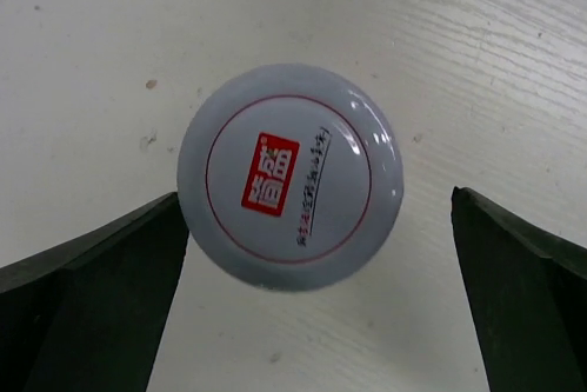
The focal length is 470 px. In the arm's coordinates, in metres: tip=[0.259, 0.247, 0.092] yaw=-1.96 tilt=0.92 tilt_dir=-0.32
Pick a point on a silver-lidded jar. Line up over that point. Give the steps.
Silver-lidded jar: at (289, 178)
Where the gripper would land: (320, 200)
Offset right in the picture ≈ -0.004 m
Offset up in the picture ≈ 0.008 m
Picture right, in the arm's axes = (cos(yaw), sin(yaw)) = (cos(-1.96), sin(-1.96)) = (-0.379, -0.925)
Picture up, in the arm's axes = (-sin(yaw), cos(yaw)) = (0.925, -0.379)
Move = offset right × picture right + offset up × picture up = -0.004 × (-0.379, -0.925) + 0.008 × (0.925, -0.379) = (0.009, 0.001) m
Target = tip + move = (0.259, 0.247) + (0.009, 0.001) = (0.268, 0.248) m
Distance to move = √(0.009² + 0.001²) = 0.009 m
Lined up already (within 0.02 m)? 0.009 < 0.02, so yes
